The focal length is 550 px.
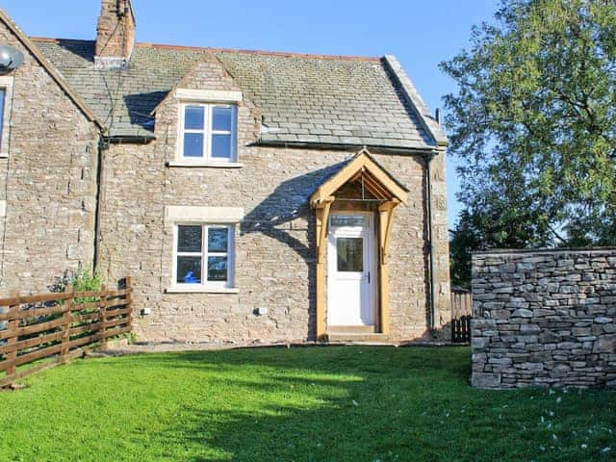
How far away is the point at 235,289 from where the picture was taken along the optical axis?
12984 millimetres

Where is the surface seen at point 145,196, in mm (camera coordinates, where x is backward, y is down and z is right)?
(-13180, -820, -3894)

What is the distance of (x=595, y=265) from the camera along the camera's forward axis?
7.92m

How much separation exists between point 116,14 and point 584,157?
14314mm

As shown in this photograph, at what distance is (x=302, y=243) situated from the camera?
43.8 feet

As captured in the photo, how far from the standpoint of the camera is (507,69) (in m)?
17.3

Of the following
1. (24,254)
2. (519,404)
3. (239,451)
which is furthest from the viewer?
(24,254)

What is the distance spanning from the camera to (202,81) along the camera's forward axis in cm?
1384

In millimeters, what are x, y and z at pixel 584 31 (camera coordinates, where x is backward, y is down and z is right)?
(-16750, -6095, 8445)

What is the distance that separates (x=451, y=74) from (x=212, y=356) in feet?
46.2

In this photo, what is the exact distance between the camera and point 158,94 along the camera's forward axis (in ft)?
48.2

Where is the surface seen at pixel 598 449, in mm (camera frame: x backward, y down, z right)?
(-5379, 2146, 2844)

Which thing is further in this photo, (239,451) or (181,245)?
(181,245)

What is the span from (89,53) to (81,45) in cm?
60

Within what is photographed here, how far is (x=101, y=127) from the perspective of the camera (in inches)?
521

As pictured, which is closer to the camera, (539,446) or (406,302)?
(539,446)

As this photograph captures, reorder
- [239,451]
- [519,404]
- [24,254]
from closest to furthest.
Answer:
[239,451] < [519,404] < [24,254]

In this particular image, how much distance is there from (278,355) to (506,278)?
4.43 m

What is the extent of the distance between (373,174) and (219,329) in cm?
509

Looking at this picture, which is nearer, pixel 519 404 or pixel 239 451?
pixel 239 451

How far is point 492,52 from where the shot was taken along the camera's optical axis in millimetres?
17531

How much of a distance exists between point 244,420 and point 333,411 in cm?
111

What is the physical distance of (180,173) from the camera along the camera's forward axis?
13.4 meters
